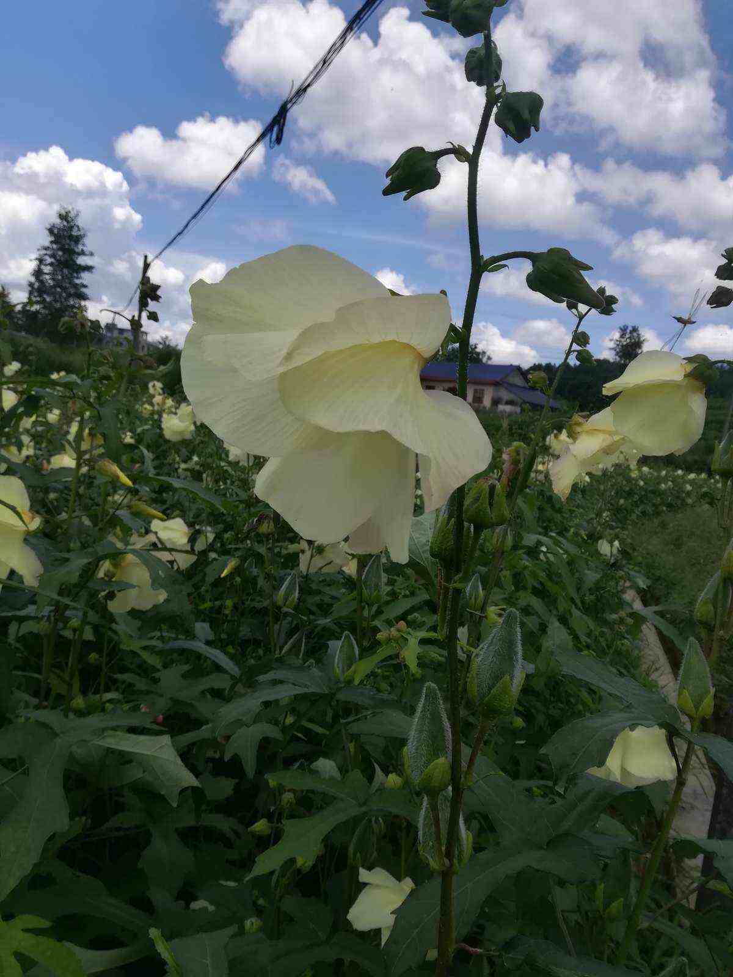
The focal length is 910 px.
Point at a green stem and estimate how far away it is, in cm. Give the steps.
Location: (657, 852)
Edges: (620, 963), (698, 721)
Span in pixels = √((698 - 620)² + (963 - 721)²) = 254 px
True span ≈ 15.6 cm
Depth = focal length × true span / span in pixels = 910 × 15.6 / 254 = 55.9 cm
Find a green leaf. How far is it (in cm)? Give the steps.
Location: (592, 739)
Edges: (551, 758), (667, 703)
Span in pixels = √((667 - 551)² + (758 - 703)²) = 128 px
True span ≈ 7.5 cm
Depth = focal length × true span / span in pixels = 910 × 7.5 / 128 = 53.3 cm
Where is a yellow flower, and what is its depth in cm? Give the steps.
Location: (330, 395)
Edges: (228, 272), (430, 509)
Span in pixels = √((430 - 228)² + (509 - 272)²) = 311 px
True span ≈ 13.7 cm
Depth = focal length × true span / span in pixels = 910 × 13.7 / 311 = 40.1 cm
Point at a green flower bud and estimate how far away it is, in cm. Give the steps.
Location: (427, 734)
Edges: (418, 786), (436, 685)
Span in pixels = √((436 - 418)² + (786 - 685)²) = 103 px
True span ≈ 5.2 cm
Depth = focal length × true span / span in pixels = 910 × 5.2 / 103 = 45.9 cm
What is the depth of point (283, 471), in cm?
43.6
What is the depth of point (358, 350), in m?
0.40
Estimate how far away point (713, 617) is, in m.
0.60
